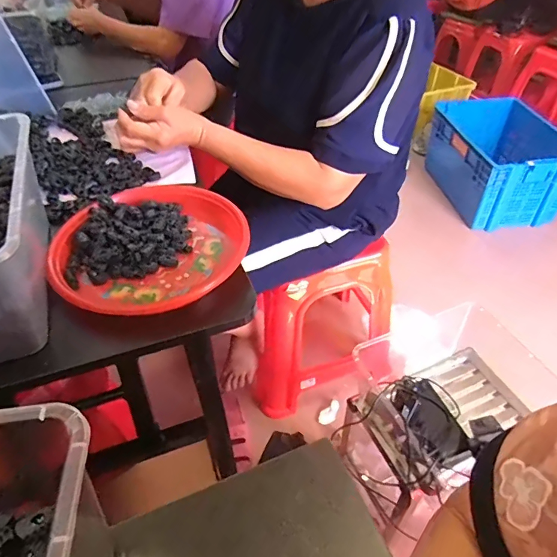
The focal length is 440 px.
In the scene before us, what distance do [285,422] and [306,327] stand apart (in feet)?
1.098

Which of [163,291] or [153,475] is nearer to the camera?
[163,291]

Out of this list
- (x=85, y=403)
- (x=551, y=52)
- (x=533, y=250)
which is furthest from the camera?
(x=551, y=52)

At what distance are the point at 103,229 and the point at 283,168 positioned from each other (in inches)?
11.99

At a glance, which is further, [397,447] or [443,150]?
[443,150]

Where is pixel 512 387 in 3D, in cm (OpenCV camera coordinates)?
(50.1, 23.2, 93.5)

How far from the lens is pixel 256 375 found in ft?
4.024

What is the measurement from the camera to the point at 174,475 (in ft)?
3.250

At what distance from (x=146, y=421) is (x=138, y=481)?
403 millimetres

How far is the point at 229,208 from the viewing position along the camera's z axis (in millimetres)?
600

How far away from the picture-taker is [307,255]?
2.884 feet

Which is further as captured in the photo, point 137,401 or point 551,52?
point 551,52

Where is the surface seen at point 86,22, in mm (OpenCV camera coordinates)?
(-525, -700, 1188)

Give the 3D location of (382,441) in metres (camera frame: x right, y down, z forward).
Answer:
(0.205, 0.320, 0.857)

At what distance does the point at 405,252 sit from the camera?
211.6 cm

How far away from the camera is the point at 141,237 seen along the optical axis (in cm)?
55.7

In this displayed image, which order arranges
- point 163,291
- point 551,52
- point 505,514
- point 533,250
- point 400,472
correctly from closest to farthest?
point 505,514, point 163,291, point 400,472, point 533,250, point 551,52

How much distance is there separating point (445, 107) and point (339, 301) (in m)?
1.143

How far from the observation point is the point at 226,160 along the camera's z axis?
742mm

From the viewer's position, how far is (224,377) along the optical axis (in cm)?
116.7

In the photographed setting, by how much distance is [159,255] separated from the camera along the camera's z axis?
21.65 inches

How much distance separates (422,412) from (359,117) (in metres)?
0.564
